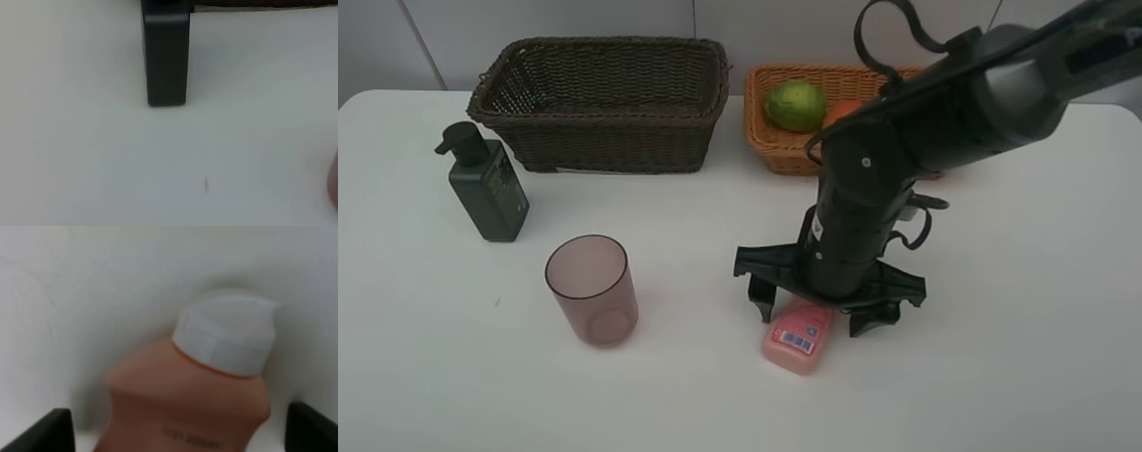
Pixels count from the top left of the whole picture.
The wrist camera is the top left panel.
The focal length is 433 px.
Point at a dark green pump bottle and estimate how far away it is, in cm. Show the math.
Pixel: (165, 39)
Opposite edges: (143, 27), (189, 23)
Apparent span = √((189 - 143)² + (27 - 23)²) = 46 px
Real span ≈ 3.6 cm
Depth = focal length × real span / apparent span = 433 × 3.6 / 46 = 33.9 cm
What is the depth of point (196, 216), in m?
0.35
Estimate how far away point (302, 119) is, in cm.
41.2
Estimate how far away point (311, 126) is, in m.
0.41
